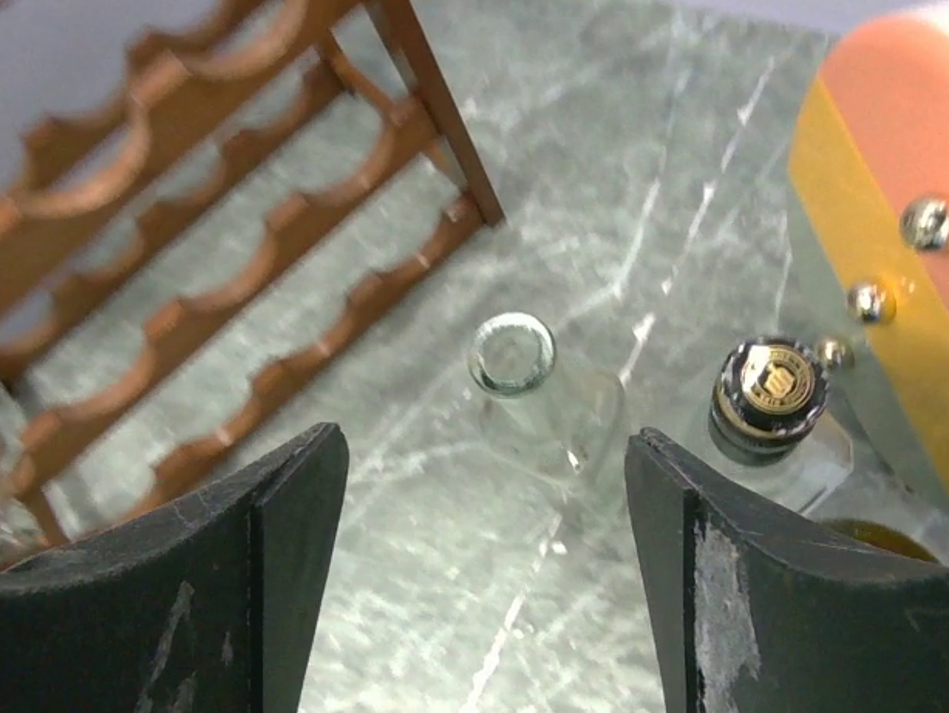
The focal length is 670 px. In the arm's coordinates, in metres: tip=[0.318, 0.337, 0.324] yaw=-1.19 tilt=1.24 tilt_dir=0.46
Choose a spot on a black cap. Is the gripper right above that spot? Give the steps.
Black cap: at (770, 388)
Going straight down, the gripper lands at: (607, 553)
Error right in the picture ≈ 0.067 m
Error up in the picture ≈ 0.020 m
Picture right, in the arm's axes = (cos(yaw), sin(yaw)) = (cos(-1.19), sin(-1.19)) = (0.372, -0.928)
Picture up, in the arm's axes = (-sin(yaw), cos(yaw)) = (0.928, 0.372)
Move = error right × picture right + error up × picture up = 0.067 × (0.372, -0.928) + 0.020 × (0.928, 0.372) = (0.043, -0.055) m
Target = tip + move = (0.318, 0.337) + (0.043, -0.055) = (0.361, 0.282) m
Length of the move = √(0.043² + (-0.055)²) = 0.070 m
Lined up (within 0.02 m)? 0.070 ≥ 0.02, so no
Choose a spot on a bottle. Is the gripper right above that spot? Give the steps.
Bottle: at (761, 430)
Going straight down, the gripper lands at: (607, 553)
Error right in the picture ≈ 0.064 m
Error up in the picture ≈ 0.010 m
Picture right, in the arm's axes = (cos(yaw), sin(yaw)) = (cos(-1.19), sin(-1.19)) = (0.372, -0.928)
Picture up, in the arm's axes = (-sin(yaw), cos(yaw)) = (0.928, 0.372)
Move = error right × picture right + error up × picture up = 0.064 × (0.372, -0.928) + 0.010 × (0.928, 0.372) = (0.033, -0.056) m
Target = tip + move = (0.318, 0.337) + (0.033, -0.056) = (0.351, 0.281) m
Length of the move = √(0.033² + (-0.056)²) = 0.065 m
Lined up (within 0.02 m)? 0.065 ≥ 0.02, so no
